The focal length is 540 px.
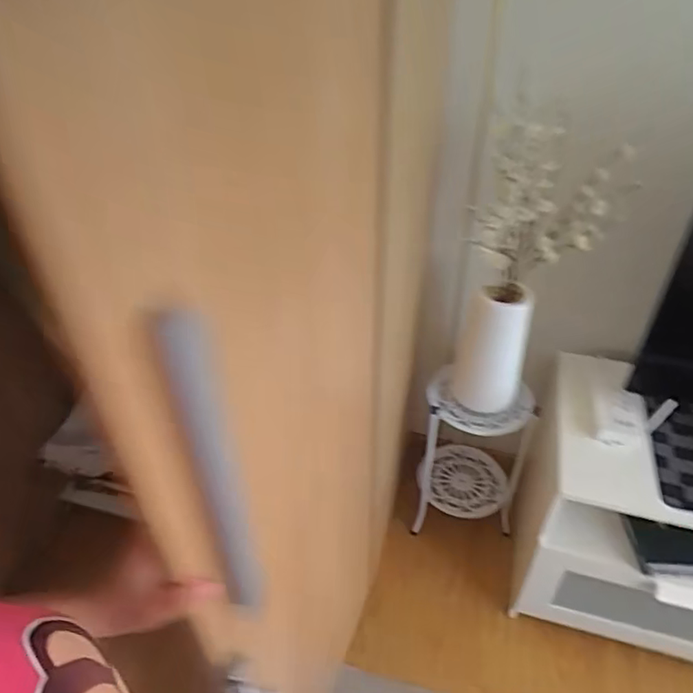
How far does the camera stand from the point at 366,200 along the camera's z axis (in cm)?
60.6

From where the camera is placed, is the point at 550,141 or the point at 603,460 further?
the point at 603,460

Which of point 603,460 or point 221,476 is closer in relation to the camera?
point 221,476

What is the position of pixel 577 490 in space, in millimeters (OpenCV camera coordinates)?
(403, 252, 935)

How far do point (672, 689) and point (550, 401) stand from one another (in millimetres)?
663

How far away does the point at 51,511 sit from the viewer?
1321mm

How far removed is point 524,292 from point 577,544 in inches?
19.32

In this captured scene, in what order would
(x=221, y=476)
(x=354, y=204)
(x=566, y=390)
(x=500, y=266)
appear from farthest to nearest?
1. (x=566, y=390)
2. (x=500, y=266)
3. (x=354, y=204)
4. (x=221, y=476)

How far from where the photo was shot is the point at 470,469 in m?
1.428

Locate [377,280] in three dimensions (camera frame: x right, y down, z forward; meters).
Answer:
(0.045, -0.095, 0.769)

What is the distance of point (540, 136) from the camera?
2.841 ft

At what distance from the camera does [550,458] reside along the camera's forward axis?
100.5 centimetres

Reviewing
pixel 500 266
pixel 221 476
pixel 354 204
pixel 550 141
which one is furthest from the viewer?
pixel 500 266

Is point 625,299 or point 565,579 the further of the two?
point 565,579

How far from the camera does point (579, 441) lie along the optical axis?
1009mm

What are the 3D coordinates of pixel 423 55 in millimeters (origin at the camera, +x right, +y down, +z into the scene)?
(46, -176, 323)

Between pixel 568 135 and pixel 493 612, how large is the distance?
3.303 feet

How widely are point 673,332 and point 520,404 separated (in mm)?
881

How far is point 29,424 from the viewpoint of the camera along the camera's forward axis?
1.251 m

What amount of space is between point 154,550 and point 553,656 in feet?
3.620

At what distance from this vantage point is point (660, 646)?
112.4 centimetres

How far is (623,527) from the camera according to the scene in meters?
0.955

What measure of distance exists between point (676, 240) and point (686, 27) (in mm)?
348
